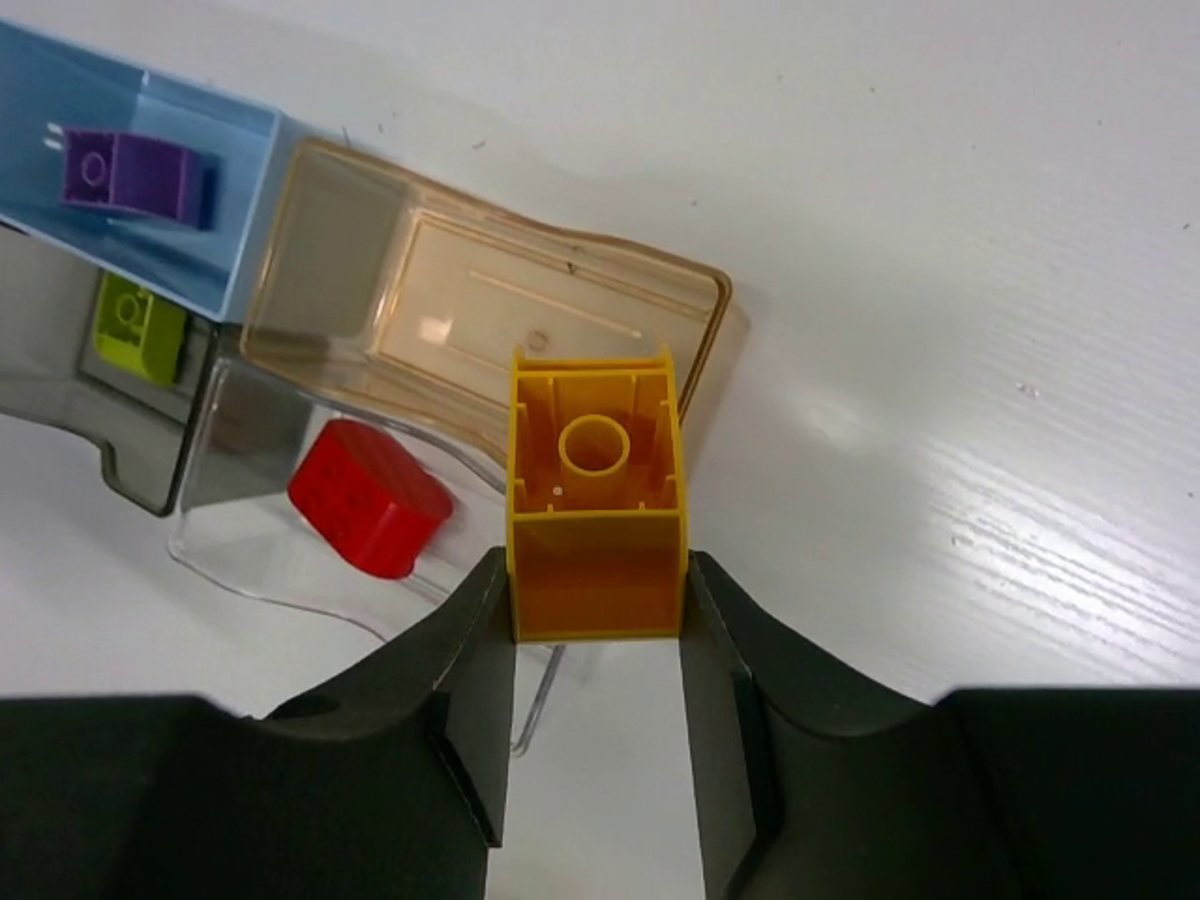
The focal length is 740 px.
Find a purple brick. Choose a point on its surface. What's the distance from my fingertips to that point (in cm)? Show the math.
Where the fingertips would meet: pixel (599, 566), depth ≈ 14.9 cm
Purple brick: pixel (119, 169), depth ≈ 30.0 cm
Forward = object depth - fingertip depth = 30.0 - 14.9 = 15.1 cm
Right of the fingertips ≈ -20.1 cm
Down from the fingertips ≈ -14.1 cm
Distance = √(forward² + right² + down²) = √(15.1² + (-20.1)² + (-14.1)²) = 28.8 cm
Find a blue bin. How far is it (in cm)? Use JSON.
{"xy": [60, 85], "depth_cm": 32.1}
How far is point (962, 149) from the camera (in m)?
0.242
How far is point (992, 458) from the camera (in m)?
0.242
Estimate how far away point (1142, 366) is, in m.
0.228
